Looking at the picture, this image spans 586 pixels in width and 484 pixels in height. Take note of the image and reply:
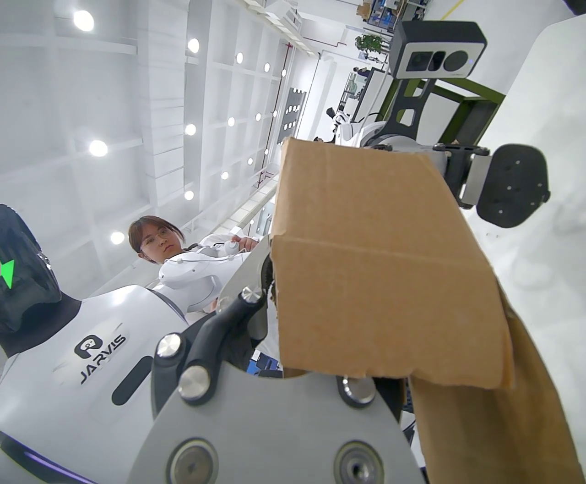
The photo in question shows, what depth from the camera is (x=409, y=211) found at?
74 mm

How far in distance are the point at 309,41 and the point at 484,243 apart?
6821mm

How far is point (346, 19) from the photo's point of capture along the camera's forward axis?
3.468 metres

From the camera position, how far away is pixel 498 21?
1.277 m

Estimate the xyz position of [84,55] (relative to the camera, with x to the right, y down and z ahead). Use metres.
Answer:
(-2.725, -2.429, 2.610)

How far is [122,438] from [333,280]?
1.272ft

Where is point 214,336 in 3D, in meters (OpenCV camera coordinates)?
(-0.024, 0.034, 0.072)

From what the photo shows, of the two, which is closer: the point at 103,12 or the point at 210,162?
the point at 103,12

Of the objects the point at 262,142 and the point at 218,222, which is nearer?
the point at 218,222

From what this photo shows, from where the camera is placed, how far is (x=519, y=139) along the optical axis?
1.032 feet

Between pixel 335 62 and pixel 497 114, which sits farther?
pixel 335 62

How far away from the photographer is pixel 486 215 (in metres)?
0.158

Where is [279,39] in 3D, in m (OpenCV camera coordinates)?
(-0.201, -5.066, 5.363)

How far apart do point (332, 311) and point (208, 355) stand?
0.131ft

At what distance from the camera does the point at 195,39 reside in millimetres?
3713

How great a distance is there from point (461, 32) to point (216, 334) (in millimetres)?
257

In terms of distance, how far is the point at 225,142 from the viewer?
5139 mm

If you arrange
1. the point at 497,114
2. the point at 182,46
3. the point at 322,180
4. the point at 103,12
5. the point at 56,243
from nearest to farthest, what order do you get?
1. the point at 322,180
2. the point at 497,114
3. the point at 103,12
4. the point at 56,243
5. the point at 182,46

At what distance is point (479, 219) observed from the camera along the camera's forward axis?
359 millimetres

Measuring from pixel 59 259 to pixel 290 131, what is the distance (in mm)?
5937

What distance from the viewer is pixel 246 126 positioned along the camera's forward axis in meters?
5.624

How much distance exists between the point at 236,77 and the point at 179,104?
1511mm

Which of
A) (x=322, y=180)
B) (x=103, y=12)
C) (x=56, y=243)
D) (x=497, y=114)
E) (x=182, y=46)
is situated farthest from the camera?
(x=182, y=46)
